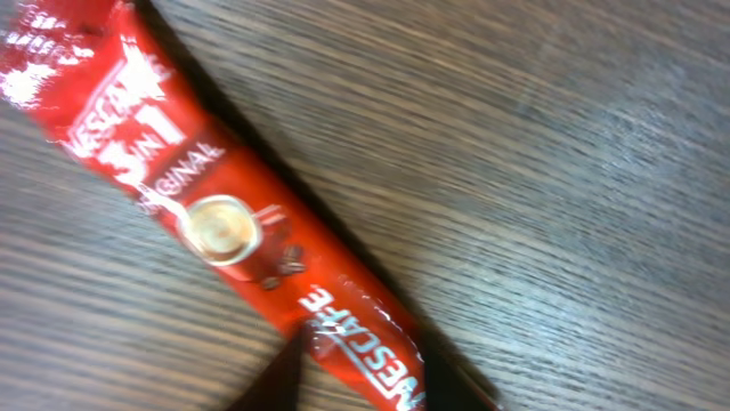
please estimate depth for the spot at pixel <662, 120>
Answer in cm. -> It's roughly 8 centimeters from the lens.
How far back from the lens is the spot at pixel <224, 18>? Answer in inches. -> Maybe 3 inches.
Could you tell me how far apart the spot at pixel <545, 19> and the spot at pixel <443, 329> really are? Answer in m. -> Approximately 0.08 meters.
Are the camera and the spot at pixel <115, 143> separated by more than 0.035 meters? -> yes
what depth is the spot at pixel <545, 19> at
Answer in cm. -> 7 centimeters or so.
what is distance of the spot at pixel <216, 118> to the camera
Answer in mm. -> Looks like 79 millimeters.
